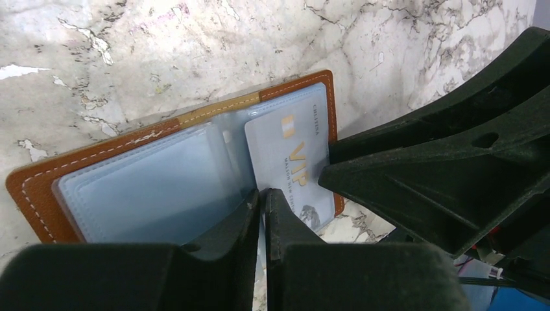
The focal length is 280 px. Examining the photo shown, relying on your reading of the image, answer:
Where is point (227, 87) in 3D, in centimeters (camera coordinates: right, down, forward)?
(-2.4, -3.5, 13.6)

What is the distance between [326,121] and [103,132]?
0.117m

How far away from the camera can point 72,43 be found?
0.316 feet

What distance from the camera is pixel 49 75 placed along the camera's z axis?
94 mm

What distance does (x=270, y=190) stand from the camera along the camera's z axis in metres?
0.142

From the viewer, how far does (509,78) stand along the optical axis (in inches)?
5.21

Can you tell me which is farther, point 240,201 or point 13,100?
point 240,201

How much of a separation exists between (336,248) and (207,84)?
0.113 m

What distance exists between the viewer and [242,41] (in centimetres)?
13.6

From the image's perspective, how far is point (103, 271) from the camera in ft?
0.103

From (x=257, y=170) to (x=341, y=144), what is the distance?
0.196 ft

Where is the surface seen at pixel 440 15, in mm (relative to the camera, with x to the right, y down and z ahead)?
(145, -129, 249)

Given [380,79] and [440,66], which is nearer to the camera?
[380,79]

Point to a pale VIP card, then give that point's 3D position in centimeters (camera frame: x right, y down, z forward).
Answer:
(292, 155), at (0.8, -0.2, 15.8)

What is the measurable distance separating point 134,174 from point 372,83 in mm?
171

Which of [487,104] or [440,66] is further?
[440,66]

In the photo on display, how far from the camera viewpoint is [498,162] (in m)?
0.123

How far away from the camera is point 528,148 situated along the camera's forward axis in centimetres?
10.9
